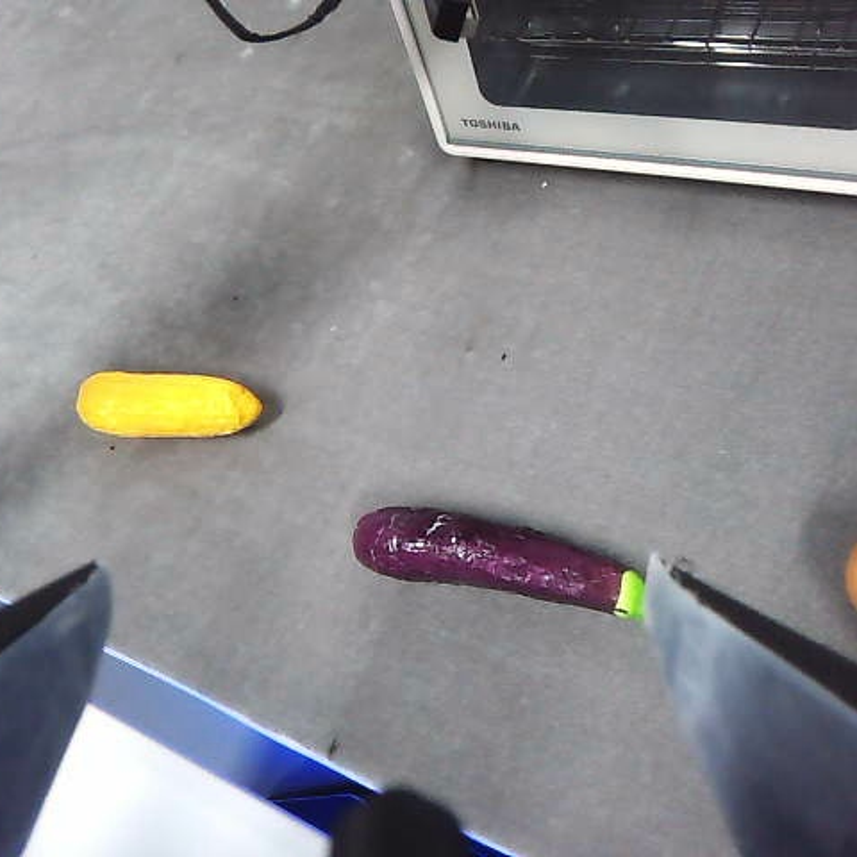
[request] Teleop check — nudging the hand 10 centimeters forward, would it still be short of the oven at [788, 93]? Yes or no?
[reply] Yes
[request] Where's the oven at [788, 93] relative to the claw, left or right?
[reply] right
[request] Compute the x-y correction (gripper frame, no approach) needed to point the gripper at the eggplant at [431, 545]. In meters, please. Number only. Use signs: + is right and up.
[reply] (+0.023, -0.135)
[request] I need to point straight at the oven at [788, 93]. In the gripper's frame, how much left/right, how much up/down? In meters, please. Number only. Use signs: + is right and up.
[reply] (+0.211, +0.082)
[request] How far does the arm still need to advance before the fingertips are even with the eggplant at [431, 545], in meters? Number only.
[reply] 0.248
